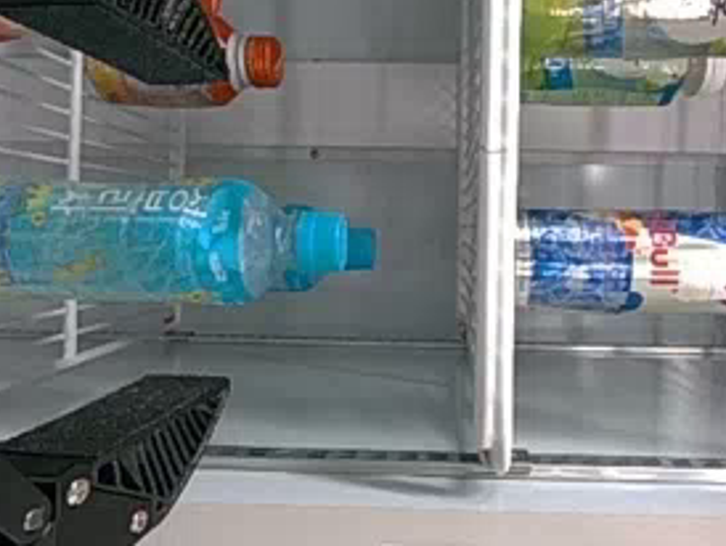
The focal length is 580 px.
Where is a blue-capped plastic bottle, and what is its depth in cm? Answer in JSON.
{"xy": [194, 242], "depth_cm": 26.5}
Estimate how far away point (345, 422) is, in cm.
32.7
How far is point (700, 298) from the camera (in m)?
0.273
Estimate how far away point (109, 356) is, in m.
0.463
